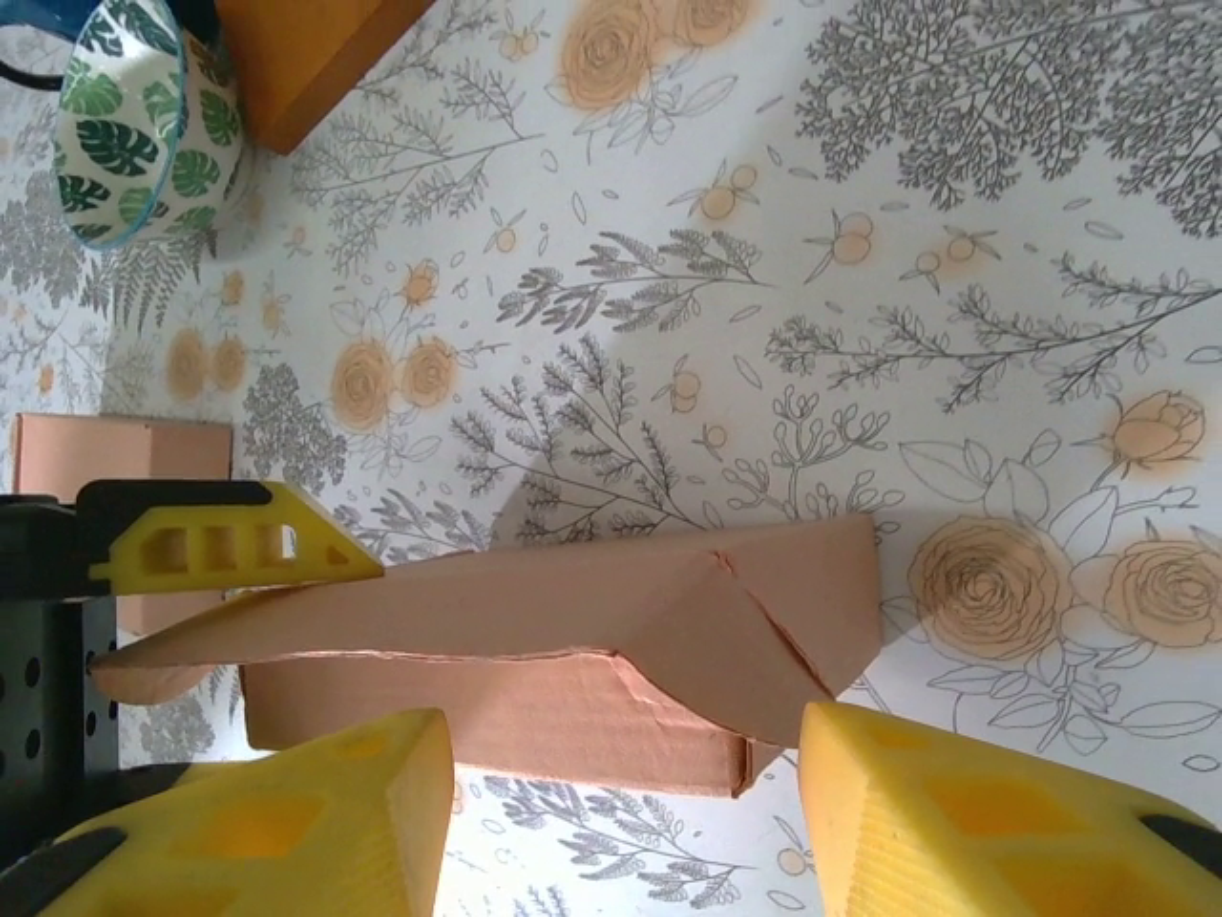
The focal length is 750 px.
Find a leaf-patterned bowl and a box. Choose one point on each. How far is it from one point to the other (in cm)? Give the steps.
Leaf-patterned bowl: pixel (149, 142), depth ≈ 39.6 cm
Box: pixel (646, 663), depth ≈ 11.2 cm
Offset in the image plane ≈ 32.5 cm
Depth offset = 39.6 - 11.2 = 28.4 cm
Total distance = √(offset in the image plane² + depth offset²) = √(32.5² + 28.4²) = 43.2 cm
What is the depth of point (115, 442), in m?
0.366
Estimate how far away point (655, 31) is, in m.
0.257
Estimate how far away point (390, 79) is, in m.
0.328
